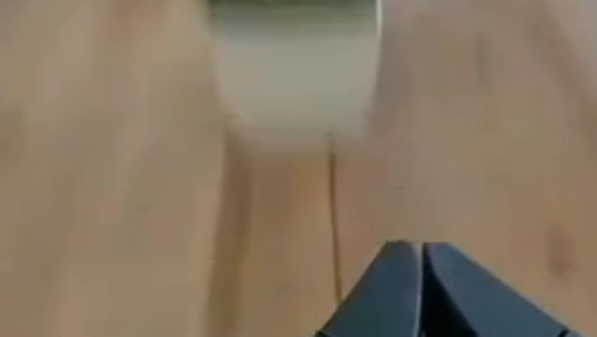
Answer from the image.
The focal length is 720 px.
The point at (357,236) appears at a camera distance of 272 millimeters.
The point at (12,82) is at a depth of 370 millimeters.
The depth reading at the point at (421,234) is 271 millimeters.
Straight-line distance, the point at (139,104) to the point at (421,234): 155 millimeters.
